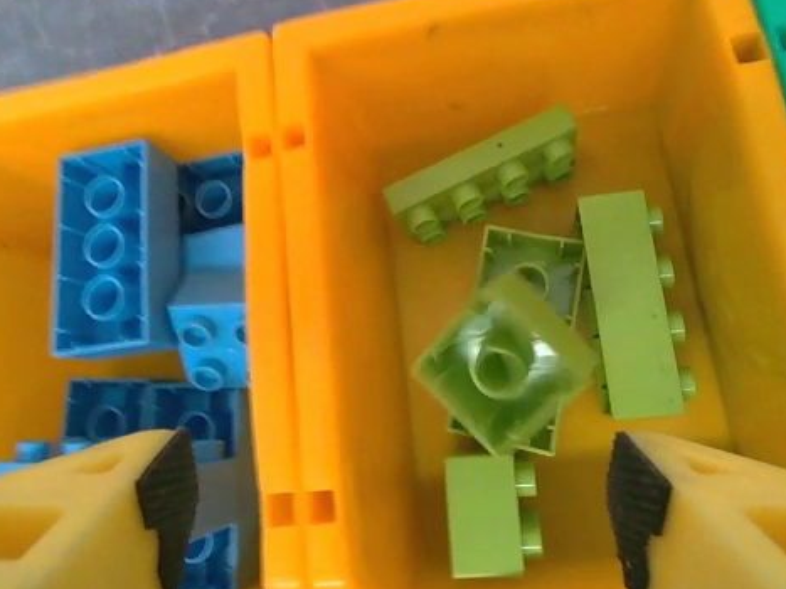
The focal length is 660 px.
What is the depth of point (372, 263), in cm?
20.3
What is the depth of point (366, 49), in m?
0.18
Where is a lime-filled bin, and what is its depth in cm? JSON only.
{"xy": [638, 36], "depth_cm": 18.4}
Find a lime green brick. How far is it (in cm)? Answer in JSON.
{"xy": [500, 169], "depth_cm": 20.6}
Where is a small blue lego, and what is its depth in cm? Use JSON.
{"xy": [118, 221], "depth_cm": 20.3}
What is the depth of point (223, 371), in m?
0.20
